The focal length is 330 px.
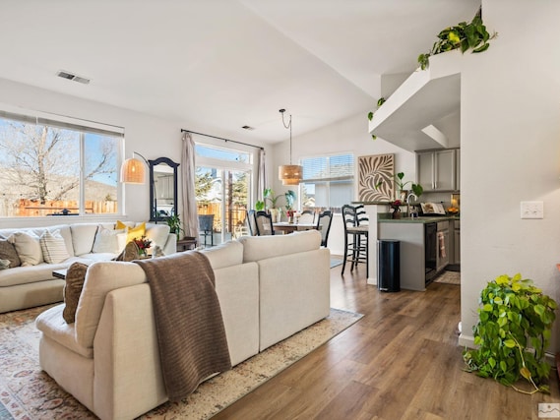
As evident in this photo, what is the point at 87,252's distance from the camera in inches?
185

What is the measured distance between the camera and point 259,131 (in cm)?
761

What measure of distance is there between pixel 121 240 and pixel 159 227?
554 mm

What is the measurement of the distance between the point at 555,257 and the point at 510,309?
0.59 metres

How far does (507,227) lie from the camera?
240 centimetres

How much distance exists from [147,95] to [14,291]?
323 centimetres

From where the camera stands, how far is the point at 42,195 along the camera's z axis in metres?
4.78

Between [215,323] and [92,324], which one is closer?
[92,324]

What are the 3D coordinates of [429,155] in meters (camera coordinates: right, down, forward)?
(2.90, -1.05, 6.32)

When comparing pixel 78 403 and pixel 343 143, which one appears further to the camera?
pixel 343 143

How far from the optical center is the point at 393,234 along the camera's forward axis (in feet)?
15.2

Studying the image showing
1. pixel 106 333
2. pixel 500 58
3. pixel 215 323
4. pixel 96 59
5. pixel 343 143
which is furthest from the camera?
pixel 343 143

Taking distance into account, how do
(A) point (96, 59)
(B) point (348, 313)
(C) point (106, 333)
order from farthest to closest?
1. (A) point (96, 59)
2. (B) point (348, 313)
3. (C) point (106, 333)

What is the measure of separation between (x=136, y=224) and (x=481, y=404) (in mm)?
4966

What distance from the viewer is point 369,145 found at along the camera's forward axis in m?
7.21

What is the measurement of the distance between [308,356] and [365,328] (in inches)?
31.4

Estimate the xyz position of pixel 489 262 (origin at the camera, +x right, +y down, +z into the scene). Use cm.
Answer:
(159, 40, 247)

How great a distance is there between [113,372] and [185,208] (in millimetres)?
4826

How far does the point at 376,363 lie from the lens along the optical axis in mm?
2340

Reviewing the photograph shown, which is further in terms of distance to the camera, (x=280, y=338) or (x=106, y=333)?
(x=280, y=338)

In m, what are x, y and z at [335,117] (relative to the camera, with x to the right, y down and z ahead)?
(1.24, -2.08, 7.35)

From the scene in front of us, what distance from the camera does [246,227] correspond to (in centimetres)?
806

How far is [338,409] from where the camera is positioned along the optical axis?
1.80m
